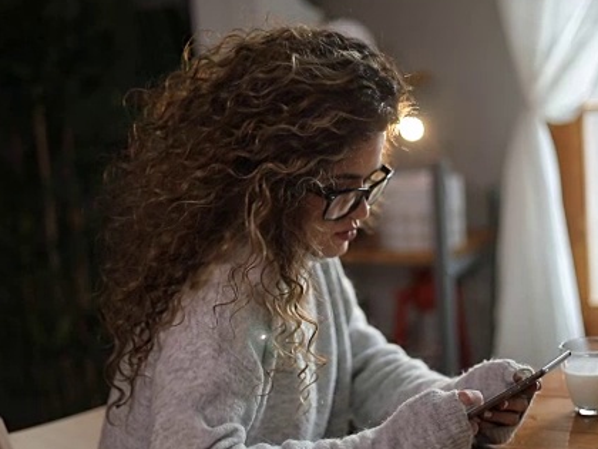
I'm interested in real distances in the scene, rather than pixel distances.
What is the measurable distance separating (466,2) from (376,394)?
135 centimetres

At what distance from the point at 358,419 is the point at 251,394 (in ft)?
1.37

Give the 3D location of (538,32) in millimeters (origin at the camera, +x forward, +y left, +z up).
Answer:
(2668, -525, 421)

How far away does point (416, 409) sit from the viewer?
1.49m

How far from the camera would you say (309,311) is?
5.67ft

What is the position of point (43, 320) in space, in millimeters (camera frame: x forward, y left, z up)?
(3365, 698, -261)

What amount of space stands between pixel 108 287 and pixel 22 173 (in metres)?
1.74

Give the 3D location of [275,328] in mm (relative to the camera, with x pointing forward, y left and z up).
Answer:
(1598, 31, -136)

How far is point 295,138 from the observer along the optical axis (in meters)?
1.57

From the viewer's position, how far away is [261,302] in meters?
1.58

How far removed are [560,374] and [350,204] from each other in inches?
20.0

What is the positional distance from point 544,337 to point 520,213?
0.29 meters

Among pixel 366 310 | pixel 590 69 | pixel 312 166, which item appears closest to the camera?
pixel 312 166

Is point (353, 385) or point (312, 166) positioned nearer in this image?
point (312, 166)

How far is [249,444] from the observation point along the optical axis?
164 cm

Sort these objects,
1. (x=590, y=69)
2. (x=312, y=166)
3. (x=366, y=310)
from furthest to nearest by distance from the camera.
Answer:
(x=366, y=310), (x=590, y=69), (x=312, y=166)

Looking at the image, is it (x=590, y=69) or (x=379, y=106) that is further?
(x=590, y=69)

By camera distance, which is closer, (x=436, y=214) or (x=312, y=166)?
(x=312, y=166)

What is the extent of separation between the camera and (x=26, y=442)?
185cm

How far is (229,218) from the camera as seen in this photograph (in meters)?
1.63

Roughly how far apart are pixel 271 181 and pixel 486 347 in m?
1.61

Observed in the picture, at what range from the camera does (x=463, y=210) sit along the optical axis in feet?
9.78

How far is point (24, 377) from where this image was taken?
3503 mm
